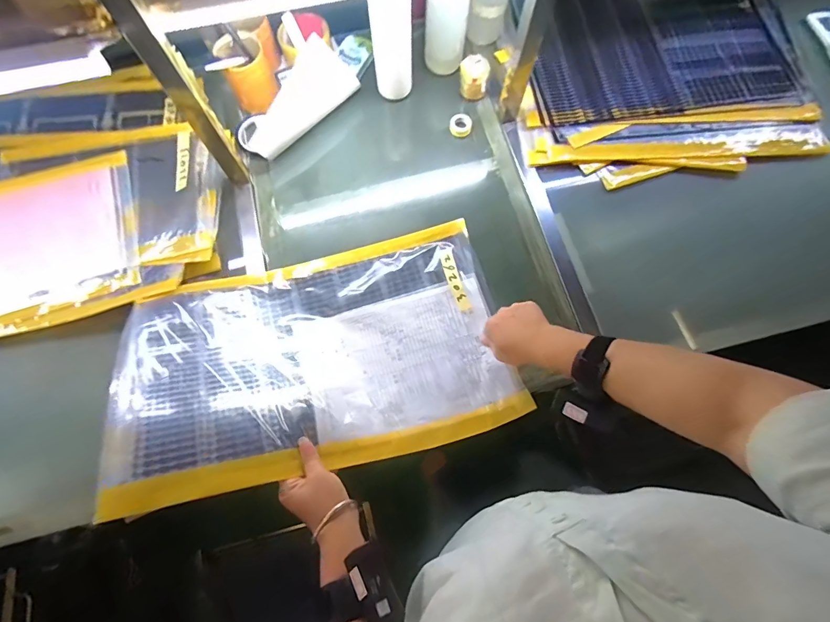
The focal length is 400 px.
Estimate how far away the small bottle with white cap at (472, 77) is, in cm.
74.0
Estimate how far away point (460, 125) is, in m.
0.73
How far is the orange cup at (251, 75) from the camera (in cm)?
70.6
